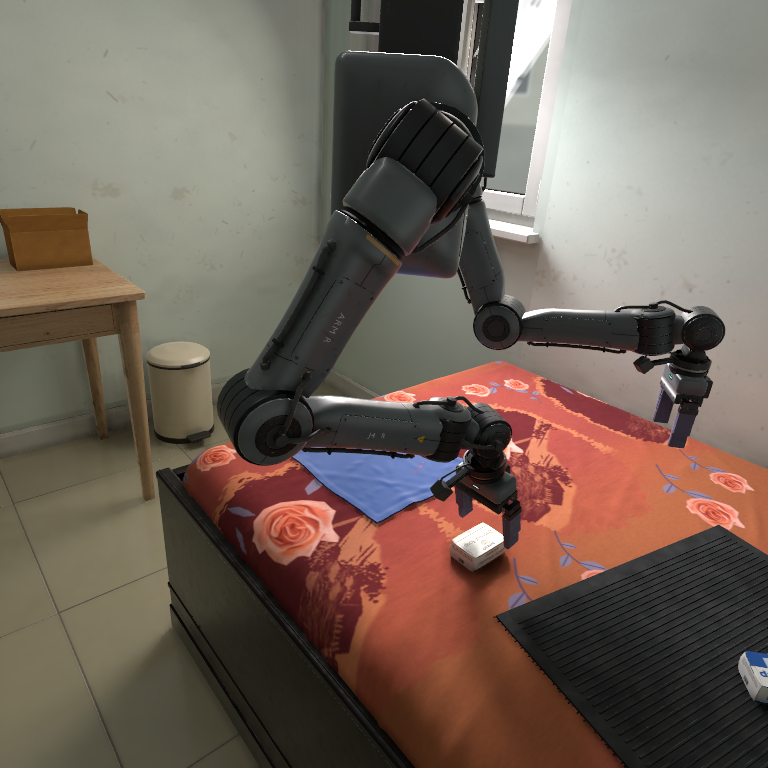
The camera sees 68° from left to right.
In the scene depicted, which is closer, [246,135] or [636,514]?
[636,514]

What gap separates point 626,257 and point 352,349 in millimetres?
1447

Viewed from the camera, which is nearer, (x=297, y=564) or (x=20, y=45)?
(x=297, y=564)

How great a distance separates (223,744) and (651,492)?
1.100 meters

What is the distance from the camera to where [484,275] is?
1.100m

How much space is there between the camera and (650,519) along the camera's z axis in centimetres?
117.1

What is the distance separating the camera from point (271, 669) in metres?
1.038

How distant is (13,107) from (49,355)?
86.3 centimetres

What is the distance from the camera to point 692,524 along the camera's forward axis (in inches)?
45.84

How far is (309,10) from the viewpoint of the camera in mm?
2363

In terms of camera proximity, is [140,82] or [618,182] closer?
[618,182]

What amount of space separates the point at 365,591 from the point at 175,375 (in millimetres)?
1580

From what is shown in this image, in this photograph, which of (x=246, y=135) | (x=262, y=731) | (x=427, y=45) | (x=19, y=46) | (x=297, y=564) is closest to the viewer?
(x=427, y=45)

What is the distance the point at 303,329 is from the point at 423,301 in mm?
1763

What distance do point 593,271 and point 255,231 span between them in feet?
4.957

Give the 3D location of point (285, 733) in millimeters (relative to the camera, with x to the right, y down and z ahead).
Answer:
(-184, 652, 1055)

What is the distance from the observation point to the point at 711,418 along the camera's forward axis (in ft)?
5.159

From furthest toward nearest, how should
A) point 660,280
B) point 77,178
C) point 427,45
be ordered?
point 77,178, point 660,280, point 427,45

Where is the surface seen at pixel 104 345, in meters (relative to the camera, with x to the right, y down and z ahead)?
(-1.136, -0.157, 2.301)

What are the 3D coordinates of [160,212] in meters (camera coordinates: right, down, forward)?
(-0.893, -0.685, 2.260)

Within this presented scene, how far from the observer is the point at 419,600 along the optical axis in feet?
3.034

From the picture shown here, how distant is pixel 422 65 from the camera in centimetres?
66.1

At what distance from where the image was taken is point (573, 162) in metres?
1.715
